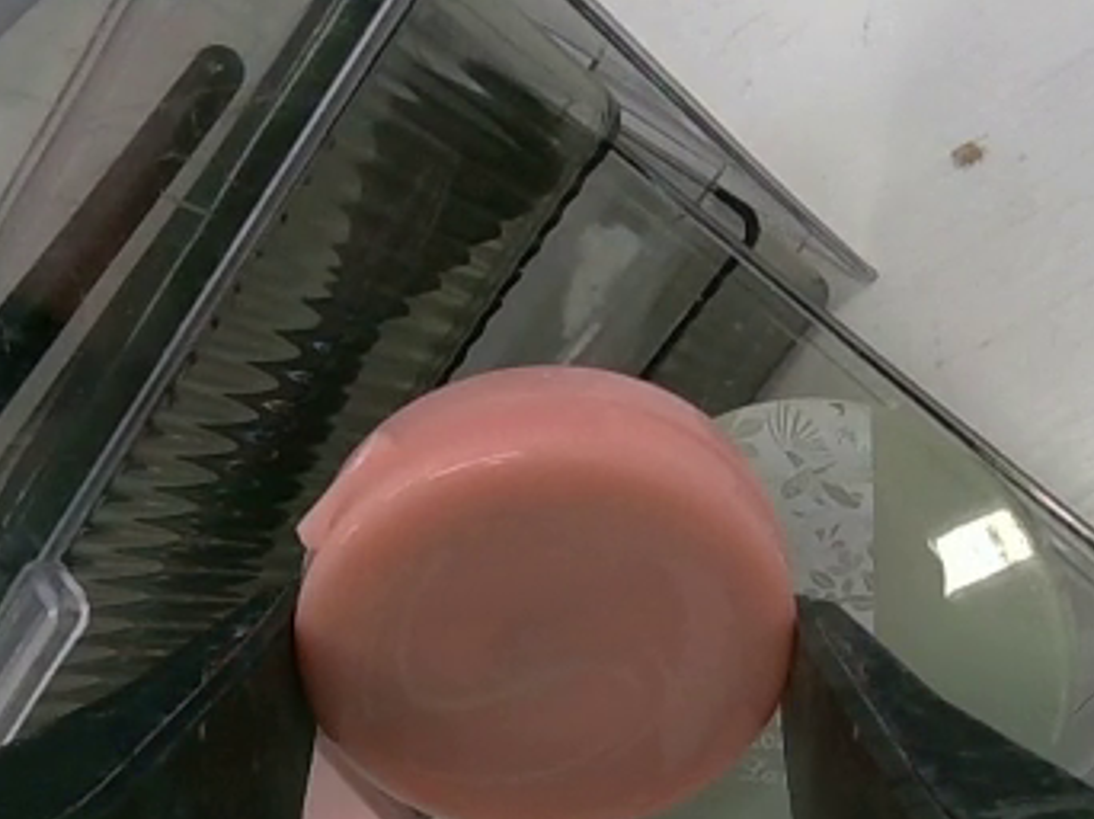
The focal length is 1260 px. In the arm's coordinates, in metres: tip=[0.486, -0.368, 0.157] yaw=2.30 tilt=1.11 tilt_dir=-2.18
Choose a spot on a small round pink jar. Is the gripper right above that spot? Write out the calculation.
Small round pink jar: at (539, 599)
Spot straight below the gripper: (551, 623)
Gap right in the image ≈ 0.007 m
Gap up in the image ≈ 0.002 m
Image right, in the arm's axes = (cos(yaw), sin(yaw)) = (cos(2.30), sin(2.30)) = (-0.666, 0.746)
Image up, in the arm's axes = (-sin(yaw), cos(yaw)) = (-0.746, -0.666)
Move = gap right × image right + gap up × image up = 0.007 × (-0.666, 0.746) + 0.002 × (-0.746, -0.666) = (-0.006, 0.004) m
Target = tip + move = (0.486, -0.368) + (-0.006, 0.004) = (0.480, -0.364) m
Distance to move = √((-0.006)² + 0.004²) = 0.007 m
Lined up (within 0.02 m)? 0.007 < 0.02, so yes
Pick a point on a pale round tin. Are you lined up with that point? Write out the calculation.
Pale round tin: at (926, 599)
Spot straight below the gripper: (551, 623)
Gap right in the image ≈ 0.035 m
Gap up in the image ≈ 0.006 m
Image right, in the arm's axes = (cos(yaw), sin(yaw)) = (cos(2.30), sin(2.30)) = (-0.666, 0.746)
Image up, in the arm's axes = (-sin(yaw), cos(yaw)) = (-0.746, -0.666)
Move = gap right × image right + gap up × image up = 0.035 × (-0.666, 0.746) + 0.006 × (-0.746, -0.666) = (-0.028, 0.022) m
Target = tip + move = (0.486, -0.368) + (-0.028, 0.022) = (0.458, -0.346) m
Distance to move = √((-0.028)² + 0.022²) = 0.036 m
Lined up (within 0.02 m)? 0.036 ≥ 0.02, so no
